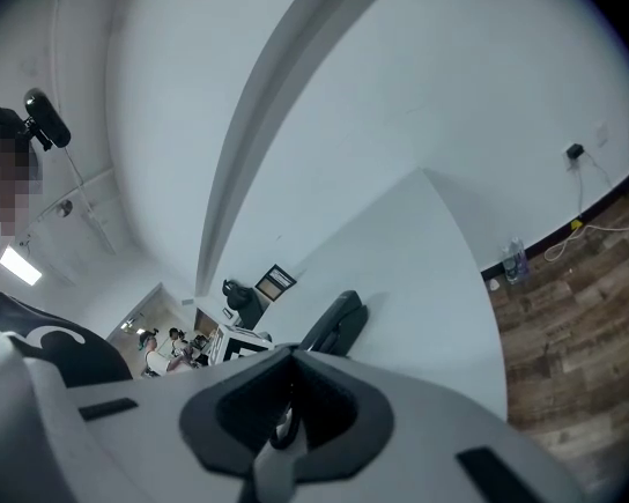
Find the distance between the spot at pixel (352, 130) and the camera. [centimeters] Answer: 63.5 centimeters from the camera.
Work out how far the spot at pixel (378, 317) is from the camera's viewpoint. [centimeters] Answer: 25.8 centimeters.
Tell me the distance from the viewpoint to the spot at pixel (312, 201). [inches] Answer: Depth: 35.1 inches.
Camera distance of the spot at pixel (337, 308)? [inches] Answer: 10.2 inches, roughly.
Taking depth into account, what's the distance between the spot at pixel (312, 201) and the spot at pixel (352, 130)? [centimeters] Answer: Looks like 38.2 centimeters.
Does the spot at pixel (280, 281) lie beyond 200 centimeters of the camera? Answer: Nope
